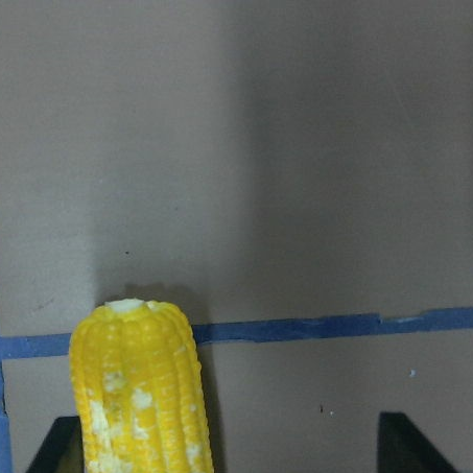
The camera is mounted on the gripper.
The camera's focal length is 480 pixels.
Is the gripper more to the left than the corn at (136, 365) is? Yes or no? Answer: No
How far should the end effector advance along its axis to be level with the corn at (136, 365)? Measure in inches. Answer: Something like 0.5 in.
